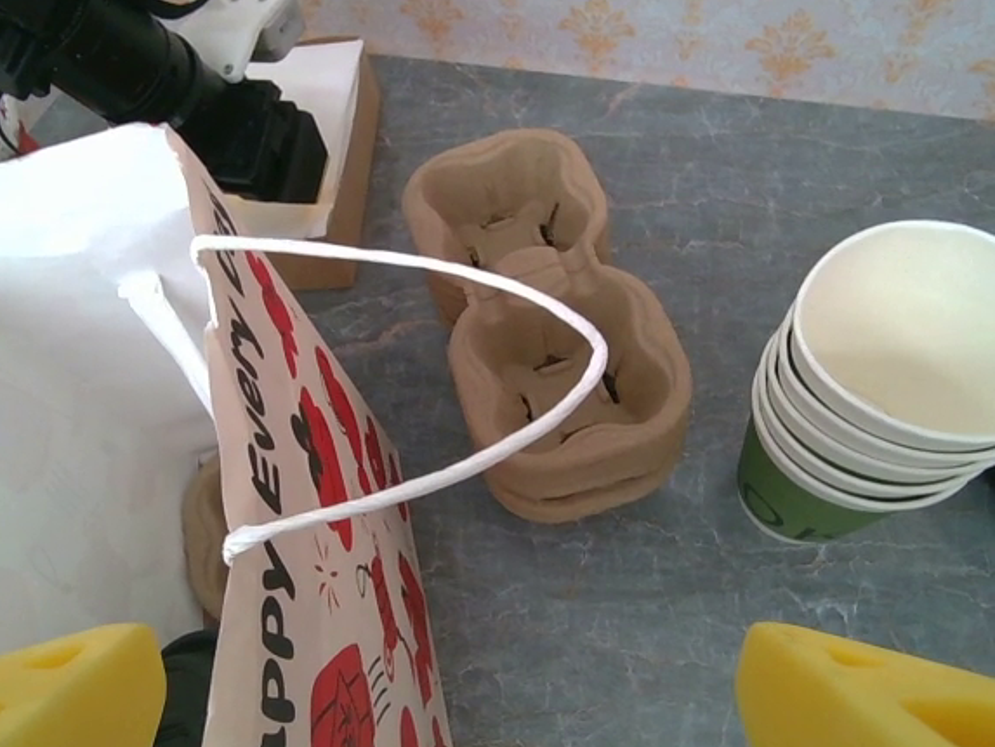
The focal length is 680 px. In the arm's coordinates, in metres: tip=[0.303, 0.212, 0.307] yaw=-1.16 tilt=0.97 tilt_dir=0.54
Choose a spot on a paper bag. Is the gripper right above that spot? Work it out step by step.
Paper bag: at (329, 730)
Spot straight below the gripper: (554, 737)
Offset right in the image ≈ -0.046 m
Offset up in the image ≈ -0.006 m
Image right, in the arm's axes = (cos(yaw), sin(yaw)) = (cos(-1.16), sin(-1.16)) = (0.399, -0.917)
Image up, in the arm's axes = (-sin(yaw), cos(yaw)) = (0.917, 0.399)
Move = offset right × image right + offset up × image up = -0.046 × (0.399, -0.917) + (-0.006) × (0.917, 0.399) = (-0.024, 0.040) m
Target = tip + move = (0.303, 0.212) + (-0.024, 0.040) = (0.279, 0.252) m
Length of the move = √((-0.024)² + 0.040²) = 0.047 m
Lined up (within 0.02 m)? 0.047 ≥ 0.02, so no
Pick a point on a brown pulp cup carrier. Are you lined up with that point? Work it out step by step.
Brown pulp cup carrier: at (511, 191)
Spot straight below the gripper: (554, 737)
Offset right in the image ≈ 0.000 m
Offset up in the image ≈ 0.292 m
Image right, in the arm's axes = (cos(yaw), sin(yaw)) = (cos(-1.16), sin(-1.16)) = (0.399, -0.917)
Image up, in the arm's axes = (-sin(yaw), cos(yaw)) = (0.917, 0.399)
Move = offset right × image right + offset up × image up = 0.000 × (0.399, -0.917) + 0.292 × (0.917, 0.399) = (0.268, 0.117) m
Target = tip + move = (0.303, 0.212) + (0.268, 0.117) = (0.571, 0.329) m
Length of the move = √(0.268² + 0.117²) = 0.292 m
Lined up (within 0.02 m)? 0.292 ≥ 0.02, so no
